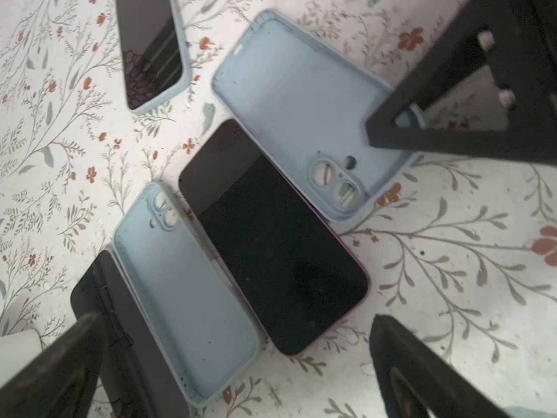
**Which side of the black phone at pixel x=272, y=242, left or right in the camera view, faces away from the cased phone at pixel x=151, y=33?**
Right.

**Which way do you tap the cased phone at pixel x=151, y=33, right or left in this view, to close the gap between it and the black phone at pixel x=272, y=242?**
Right.

